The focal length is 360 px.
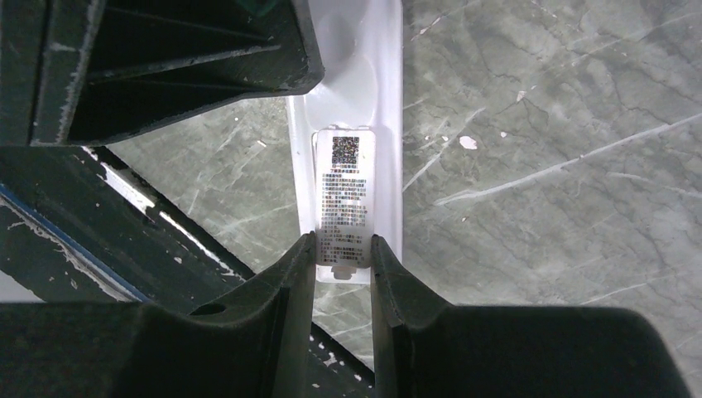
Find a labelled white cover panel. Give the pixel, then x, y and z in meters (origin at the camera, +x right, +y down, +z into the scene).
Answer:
(345, 191), at (-0.005, -0.002, 0.143)

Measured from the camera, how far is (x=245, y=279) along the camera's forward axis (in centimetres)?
20.9

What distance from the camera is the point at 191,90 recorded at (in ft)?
0.316

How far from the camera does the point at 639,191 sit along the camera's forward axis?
0.159 m

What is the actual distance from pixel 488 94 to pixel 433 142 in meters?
0.031

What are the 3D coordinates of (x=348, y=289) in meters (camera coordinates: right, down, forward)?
(-0.005, 0.052, 0.202)

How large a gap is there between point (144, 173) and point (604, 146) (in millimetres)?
225

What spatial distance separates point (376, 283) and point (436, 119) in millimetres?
92

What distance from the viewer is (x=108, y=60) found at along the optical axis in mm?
64

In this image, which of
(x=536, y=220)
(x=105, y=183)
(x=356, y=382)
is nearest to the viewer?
(x=536, y=220)

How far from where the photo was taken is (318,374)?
9.00 inches

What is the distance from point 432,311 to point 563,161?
122mm

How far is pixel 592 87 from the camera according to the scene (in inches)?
5.77

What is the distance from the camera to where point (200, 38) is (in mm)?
79

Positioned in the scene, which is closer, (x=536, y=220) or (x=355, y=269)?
(x=355, y=269)

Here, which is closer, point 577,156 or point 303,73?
point 303,73

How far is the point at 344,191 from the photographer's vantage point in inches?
5.63

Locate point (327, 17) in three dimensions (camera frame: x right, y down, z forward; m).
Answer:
(-0.011, -0.066, 0.132)
